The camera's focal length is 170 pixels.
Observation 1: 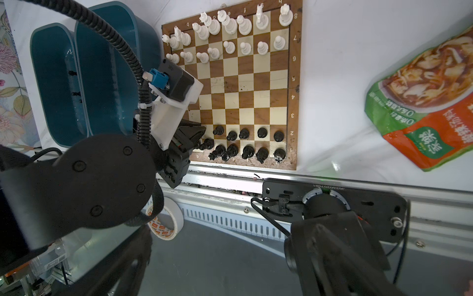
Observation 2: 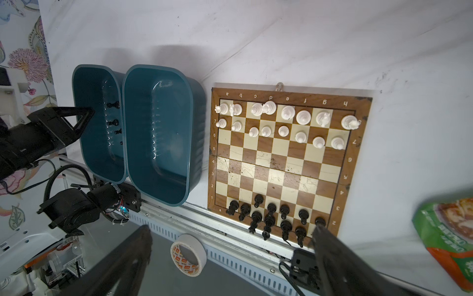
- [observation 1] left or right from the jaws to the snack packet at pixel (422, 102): Right.
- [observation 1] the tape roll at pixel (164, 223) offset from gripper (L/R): 16.6 cm to the left.
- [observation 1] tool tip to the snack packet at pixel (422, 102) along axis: 13.1 cm.
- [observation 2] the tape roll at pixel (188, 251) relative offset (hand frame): 10.7 cm to the left; 35.1 cm down; 20.4 cm forward.
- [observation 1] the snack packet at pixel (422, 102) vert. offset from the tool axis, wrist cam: 3.7 cm up.
